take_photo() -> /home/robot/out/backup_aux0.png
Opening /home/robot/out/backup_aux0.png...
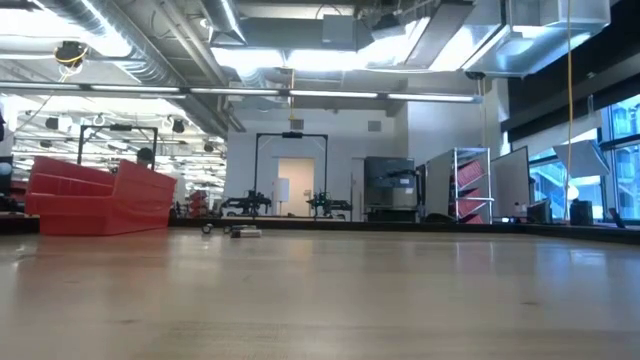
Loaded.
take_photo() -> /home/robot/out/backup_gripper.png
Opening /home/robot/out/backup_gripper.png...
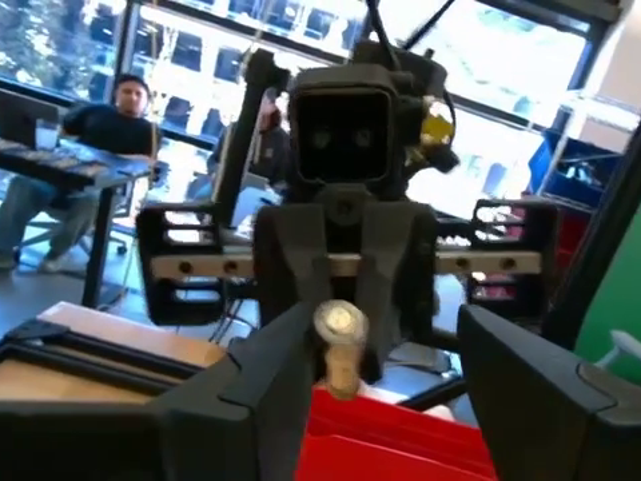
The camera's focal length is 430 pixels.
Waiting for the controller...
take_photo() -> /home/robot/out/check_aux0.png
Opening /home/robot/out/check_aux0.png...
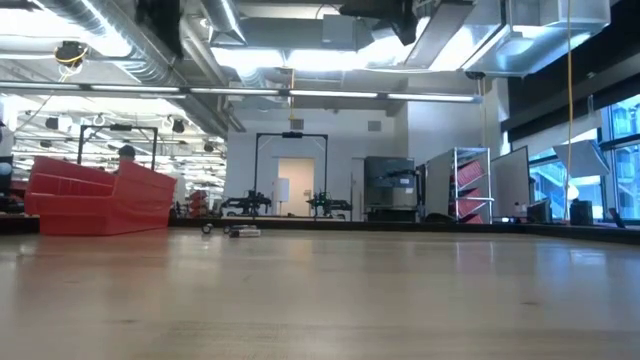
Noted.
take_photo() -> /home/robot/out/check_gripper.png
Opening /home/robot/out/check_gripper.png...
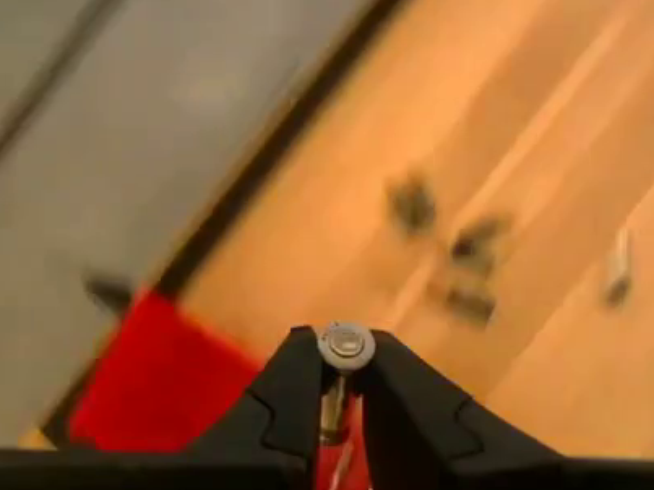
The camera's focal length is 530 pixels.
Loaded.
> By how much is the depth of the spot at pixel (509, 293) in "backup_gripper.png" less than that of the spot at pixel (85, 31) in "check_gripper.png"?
1.49 m
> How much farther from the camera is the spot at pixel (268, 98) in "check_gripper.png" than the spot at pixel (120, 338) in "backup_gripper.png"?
0.73 m
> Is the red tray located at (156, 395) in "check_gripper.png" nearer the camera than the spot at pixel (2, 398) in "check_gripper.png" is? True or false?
true
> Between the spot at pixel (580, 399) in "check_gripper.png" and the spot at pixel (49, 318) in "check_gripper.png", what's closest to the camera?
the spot at pixel (580, 399) in "check_gripper.png"
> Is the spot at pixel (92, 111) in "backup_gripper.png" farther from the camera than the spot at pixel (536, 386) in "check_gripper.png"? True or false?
true
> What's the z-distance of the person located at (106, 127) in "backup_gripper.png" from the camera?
roughly 2.27 m
